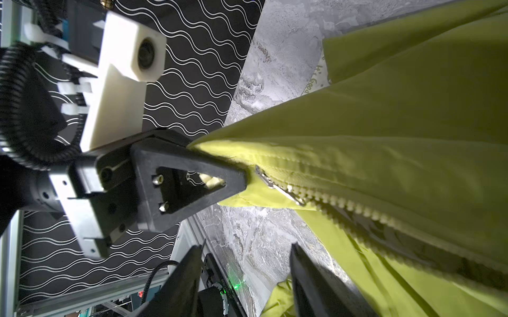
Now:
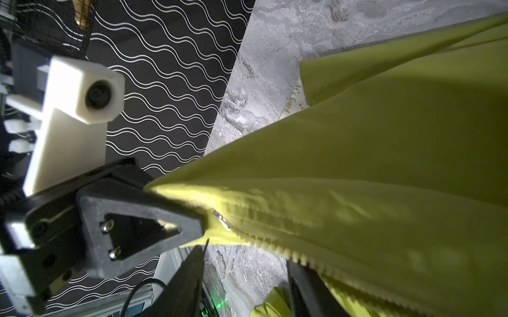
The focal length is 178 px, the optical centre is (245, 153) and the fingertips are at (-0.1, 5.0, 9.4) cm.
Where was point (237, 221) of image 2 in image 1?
[287, 174]
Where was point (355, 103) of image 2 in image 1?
[388, 75]
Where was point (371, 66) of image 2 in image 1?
[405, 37]
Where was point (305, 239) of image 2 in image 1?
[359, 190]
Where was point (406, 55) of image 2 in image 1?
[446, 23]
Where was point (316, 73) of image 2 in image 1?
[341, 49]
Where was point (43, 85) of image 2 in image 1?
[98, 41]
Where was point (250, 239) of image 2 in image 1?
[301, 190]
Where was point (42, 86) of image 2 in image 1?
[97, 43]
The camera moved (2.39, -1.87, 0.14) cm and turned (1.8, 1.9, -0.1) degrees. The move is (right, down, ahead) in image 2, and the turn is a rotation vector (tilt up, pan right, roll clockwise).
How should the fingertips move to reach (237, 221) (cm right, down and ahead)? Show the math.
In image 1: (287, 174)
Lens distortion: small
Corrected for the turn = (287, 174) rotated by (-1.8, -1.9, 0.1) degrees = (281, 180)
Shift in x = 281 − 237 = 44 px
Pixels from centre = 281 − 245 = 36 px
Depth = (focal length × move right − pixels from centre × move ahead) ÷ shift = (178 × 2.39 − 36 × 0.14) ÷ 44 = (425.42 − 5.04) ÷ 44 = 420.38 ÷ 44 = 9.6 cm
Right of the camera ≈ -0.4 cm
Down from the camera ≈ 3.4 cm
Offset = (right, down, depth) − fingertips = (-0.4, 3.4, 9.6) − (-0.1, 5.0, 9.4) = (-0.3, -1.6, 0.2) cm
Between the fingers? maybe
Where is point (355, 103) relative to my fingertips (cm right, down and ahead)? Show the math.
In image 1: (388, 75)
Lens distortion: small
Corrected for the turn = (388, 75) rotated by (-1.8, -1.9, 0.1) degrees = (377, 84)
Shift in x = 377 − 355 = 22 px
Pixels from centre = 377 − 245 = 132 px
Depth = (focal length × move right − pixels from centre × move ahead) ÷ shift = (178 × 2.39 − 132 × 0.14) ÷ 22 = (425.42 − 18.48) ÷ 22 = 406.94 ÷ 22 = 18.5 cm
Right of the camera ≈ 11.5 cm
Down from the camera ≈ -4.9 cm
Offset = (right, down, depth) − fingertips = (11.5, -4.9, 18.5) − (-0.1, 5.0, 9.4) = (11.6, -9.9, 9.1) cm
Between the fingers? no
